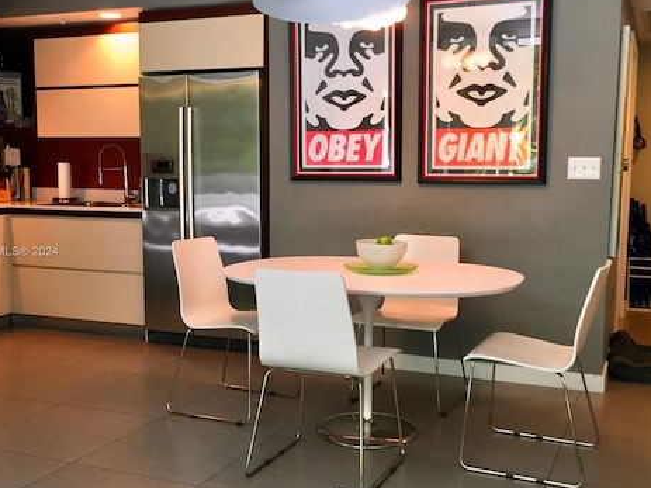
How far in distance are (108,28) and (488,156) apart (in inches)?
119

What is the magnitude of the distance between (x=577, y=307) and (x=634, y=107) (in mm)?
2890

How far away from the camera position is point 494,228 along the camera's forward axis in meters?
4.16

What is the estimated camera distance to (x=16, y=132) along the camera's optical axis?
605 centimetres

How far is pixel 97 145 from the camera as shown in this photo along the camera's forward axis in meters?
5.83

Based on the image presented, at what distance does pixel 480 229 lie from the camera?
4188 mm

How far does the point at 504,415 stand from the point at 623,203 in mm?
2215

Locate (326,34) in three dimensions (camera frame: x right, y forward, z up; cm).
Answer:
(1, 437, 122)

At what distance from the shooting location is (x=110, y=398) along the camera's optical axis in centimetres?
385

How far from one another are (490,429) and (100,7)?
372 centimetres

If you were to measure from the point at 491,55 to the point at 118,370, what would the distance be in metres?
2.77

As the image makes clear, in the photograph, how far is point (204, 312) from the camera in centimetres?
367

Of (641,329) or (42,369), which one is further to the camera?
(641,329)

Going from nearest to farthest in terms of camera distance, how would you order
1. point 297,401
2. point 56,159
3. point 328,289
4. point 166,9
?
point 328,289 → point 297,401 → point 166,9 → point 56,159

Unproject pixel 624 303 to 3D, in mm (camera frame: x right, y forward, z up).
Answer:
(2486, 6178, -491)

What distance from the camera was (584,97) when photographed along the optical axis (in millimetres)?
3907

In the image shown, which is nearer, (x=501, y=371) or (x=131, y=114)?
(x=501, y=371)

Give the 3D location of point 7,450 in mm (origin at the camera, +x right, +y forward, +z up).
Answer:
(-1339, 3143, -871)

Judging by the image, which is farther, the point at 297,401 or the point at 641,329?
the point at 641,329

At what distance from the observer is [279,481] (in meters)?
2.85

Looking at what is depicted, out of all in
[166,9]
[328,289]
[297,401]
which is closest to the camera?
[328,289]

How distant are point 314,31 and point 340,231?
3.89ft

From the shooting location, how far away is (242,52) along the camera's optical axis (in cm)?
463
